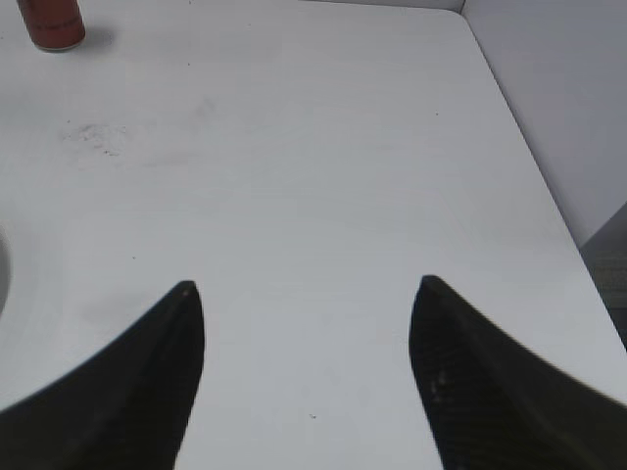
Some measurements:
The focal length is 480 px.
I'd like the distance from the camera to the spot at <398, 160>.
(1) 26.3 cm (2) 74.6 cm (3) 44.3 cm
(3) 44.3 cm
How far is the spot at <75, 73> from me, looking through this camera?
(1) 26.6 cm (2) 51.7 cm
(2) 51.7 cm
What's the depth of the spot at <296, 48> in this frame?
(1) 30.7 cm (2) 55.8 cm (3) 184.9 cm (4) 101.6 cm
(2) 55.8 cm
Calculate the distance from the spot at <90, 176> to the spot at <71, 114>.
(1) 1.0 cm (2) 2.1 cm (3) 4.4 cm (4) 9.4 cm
(4) 9.4 cm
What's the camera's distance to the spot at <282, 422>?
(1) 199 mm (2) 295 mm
(2) 295 mm
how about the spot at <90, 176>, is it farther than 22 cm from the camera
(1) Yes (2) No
(1) Yes
